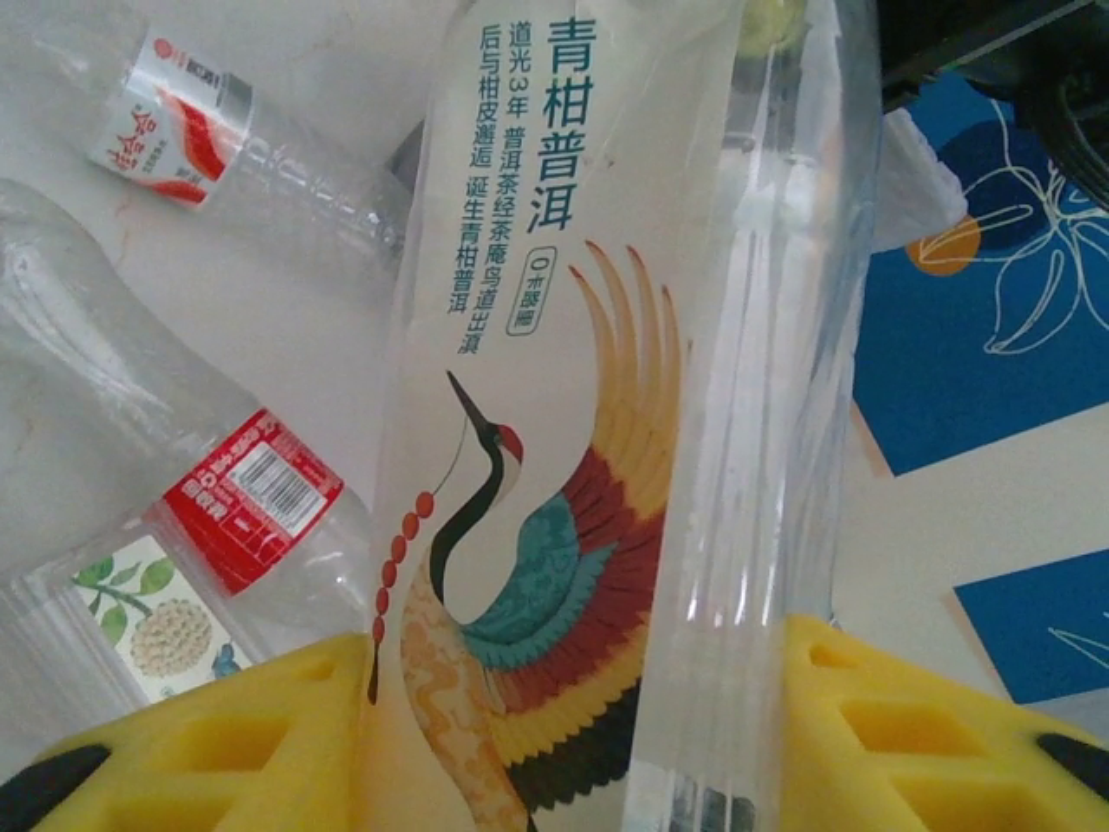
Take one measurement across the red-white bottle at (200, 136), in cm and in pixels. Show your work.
Actual span: about 6.4 cm
Edge pixels: (167, 196), (234, 77)
Apparent span = sqrt((234 - 167)^2 + (196 - 77)^2) = 137 px
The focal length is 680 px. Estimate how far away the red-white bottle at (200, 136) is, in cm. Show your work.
Depth = focal length * actual span / apparent span = 680 * 6.4 / 137 = 31.8 cm
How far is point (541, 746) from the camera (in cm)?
6.6
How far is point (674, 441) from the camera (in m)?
0.070
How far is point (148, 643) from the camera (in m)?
0.202
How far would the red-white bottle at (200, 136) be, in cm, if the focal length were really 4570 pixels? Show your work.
Depth = focal length * actual span / apparent span = 4570 * 6.4 / 137 = 213.5 cm
